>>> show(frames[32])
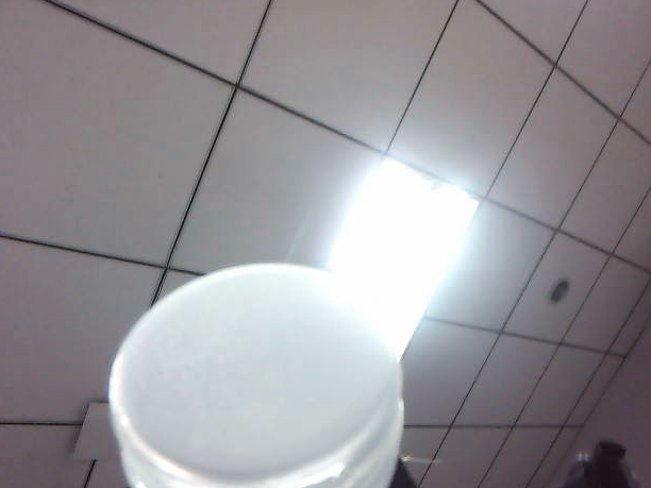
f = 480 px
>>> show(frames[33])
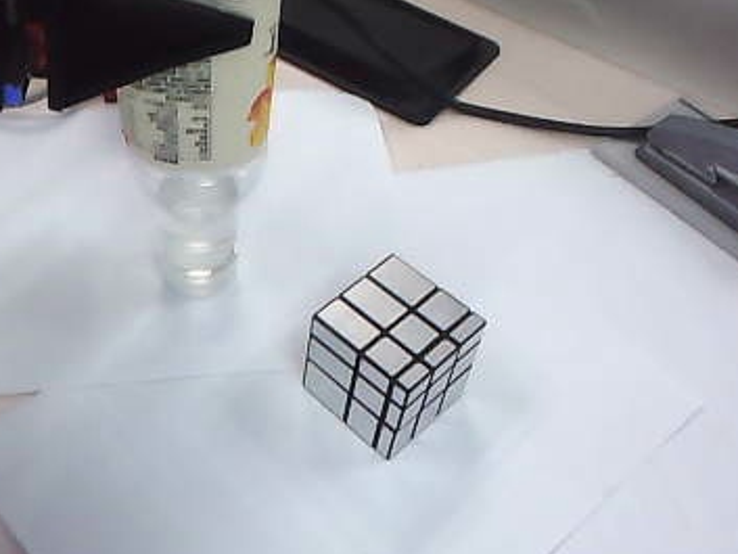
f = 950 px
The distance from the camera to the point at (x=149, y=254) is 51cm.
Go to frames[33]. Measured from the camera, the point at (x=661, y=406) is 49cm away.
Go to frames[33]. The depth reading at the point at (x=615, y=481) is 46cm.
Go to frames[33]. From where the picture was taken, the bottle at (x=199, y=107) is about 37cm away.
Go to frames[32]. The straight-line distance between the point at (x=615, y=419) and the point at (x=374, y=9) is 329cm.
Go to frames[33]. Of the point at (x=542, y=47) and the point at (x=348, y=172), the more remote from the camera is the point at (x=542, y=47).
